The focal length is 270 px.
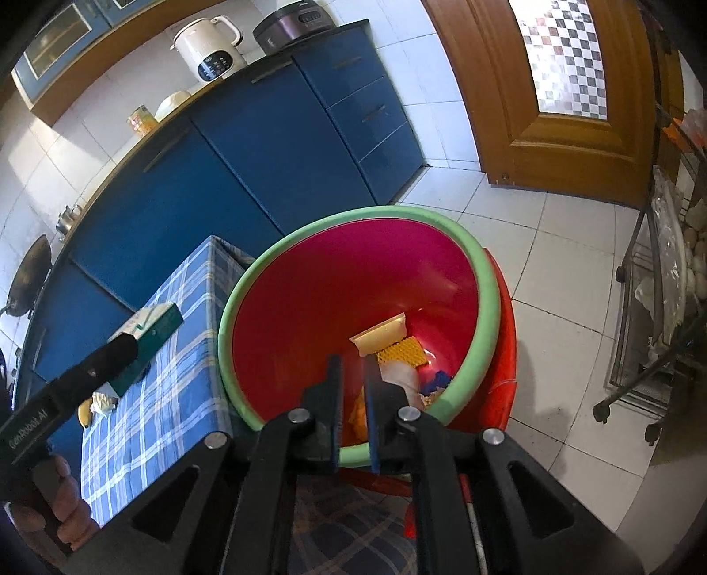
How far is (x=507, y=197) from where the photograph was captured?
87.6cm

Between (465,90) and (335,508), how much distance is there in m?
1.077

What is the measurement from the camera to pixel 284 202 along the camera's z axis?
78.5 centimetres

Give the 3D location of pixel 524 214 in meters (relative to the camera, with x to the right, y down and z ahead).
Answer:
(0.617, -0.280, 0.798)

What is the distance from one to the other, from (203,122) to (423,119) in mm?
889

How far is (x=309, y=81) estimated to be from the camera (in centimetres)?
66.9

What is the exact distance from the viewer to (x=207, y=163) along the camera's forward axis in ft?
1.907

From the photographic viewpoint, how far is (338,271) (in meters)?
0.337

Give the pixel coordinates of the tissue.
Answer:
(400, 376)

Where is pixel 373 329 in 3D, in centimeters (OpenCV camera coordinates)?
(3.4, 5.7, 42.1)

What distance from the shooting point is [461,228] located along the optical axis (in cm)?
20.4

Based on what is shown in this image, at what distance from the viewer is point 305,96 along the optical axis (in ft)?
2.244

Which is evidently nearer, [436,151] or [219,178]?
[219,178]

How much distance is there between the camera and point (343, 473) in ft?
1.222

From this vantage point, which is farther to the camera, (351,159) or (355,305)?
(351,159)

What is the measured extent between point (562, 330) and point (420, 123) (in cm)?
99.7

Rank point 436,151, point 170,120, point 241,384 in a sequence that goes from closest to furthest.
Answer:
point 241,384 → point 170,120 → point 436,151

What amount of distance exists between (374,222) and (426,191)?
0.949m
